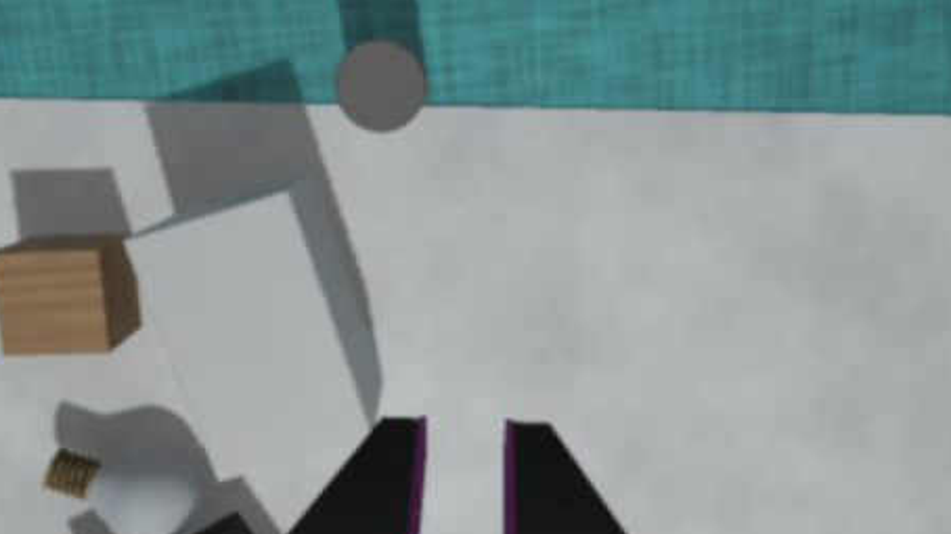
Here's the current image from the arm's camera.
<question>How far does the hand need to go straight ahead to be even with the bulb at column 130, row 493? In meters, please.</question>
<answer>About 0.12 meters, forward only.</answer>
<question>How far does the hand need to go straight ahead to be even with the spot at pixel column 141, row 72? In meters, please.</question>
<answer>About 0.21 meters, forward only.</answer>
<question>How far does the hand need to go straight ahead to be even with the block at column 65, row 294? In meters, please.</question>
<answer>About 0.14 meters, forward only.</answer>
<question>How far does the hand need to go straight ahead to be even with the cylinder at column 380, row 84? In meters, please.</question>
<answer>About 0.16 meters, forward only.</answer>
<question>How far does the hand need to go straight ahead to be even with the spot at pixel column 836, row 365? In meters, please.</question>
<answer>About 0.18 meters, forward only.</answer>
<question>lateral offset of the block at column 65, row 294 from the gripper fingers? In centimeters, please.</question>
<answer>Something like 14 centimeters left.</answer>
